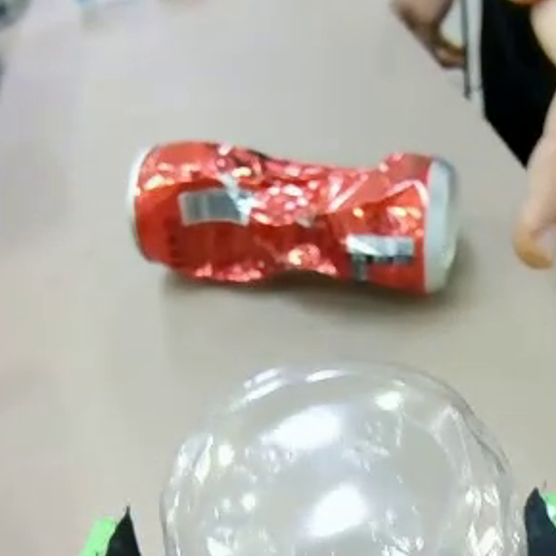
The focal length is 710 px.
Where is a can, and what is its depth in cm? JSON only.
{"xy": [296, 215], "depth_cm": 25.6}
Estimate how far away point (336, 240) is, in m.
0.249
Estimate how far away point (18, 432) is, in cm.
25.8
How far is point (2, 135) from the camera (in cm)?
41.6
